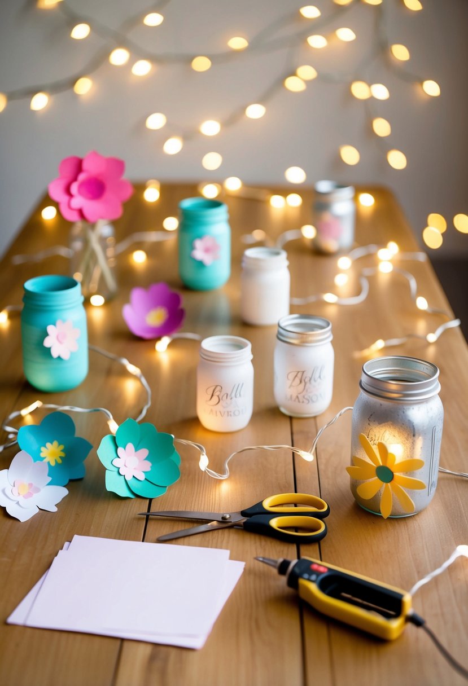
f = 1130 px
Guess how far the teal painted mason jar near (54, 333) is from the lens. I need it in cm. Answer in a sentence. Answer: The teal painted mason jar near (54, 333) is at a depth of 122.2 centimeters.
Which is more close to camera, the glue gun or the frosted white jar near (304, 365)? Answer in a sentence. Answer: In this photo, of the glue gun and the frosted white jar near (304, 365), the one closer to the camera is the glue gun.
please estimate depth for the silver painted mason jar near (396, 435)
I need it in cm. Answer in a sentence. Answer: As far as I can tell, the silver painted mason jar near (396, 435) is 99.3 centimeters from the camera.
